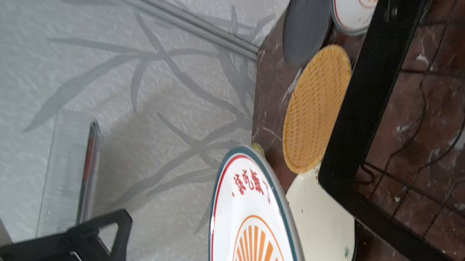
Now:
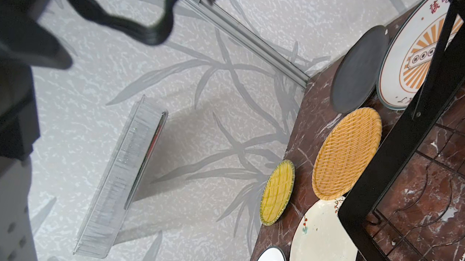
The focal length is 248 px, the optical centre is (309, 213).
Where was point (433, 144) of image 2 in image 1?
[420, 57]
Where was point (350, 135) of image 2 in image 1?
[315, 89]
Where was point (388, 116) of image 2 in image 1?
[355, 48]
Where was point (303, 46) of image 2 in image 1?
[242, 10]
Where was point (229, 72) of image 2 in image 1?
[164, 61]
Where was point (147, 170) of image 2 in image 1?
[97, 196]
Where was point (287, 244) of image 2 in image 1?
hidden
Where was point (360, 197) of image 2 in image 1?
[341, 152]
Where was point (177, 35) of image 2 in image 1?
[89, 30]
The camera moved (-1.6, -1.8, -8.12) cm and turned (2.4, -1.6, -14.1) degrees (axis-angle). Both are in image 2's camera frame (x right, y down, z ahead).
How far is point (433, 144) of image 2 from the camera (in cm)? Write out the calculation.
Match in image 1: (420, 57)
Lens distortion: small, but non-square pixels can throw off triangulation
Depth ≈ 33.9 cm
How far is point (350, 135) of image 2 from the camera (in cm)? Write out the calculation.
Match in image 1: (315, 89)
Lens distortion: small, but non-square pixels can throw off triangulation
Depth ≈ 49.2 cm
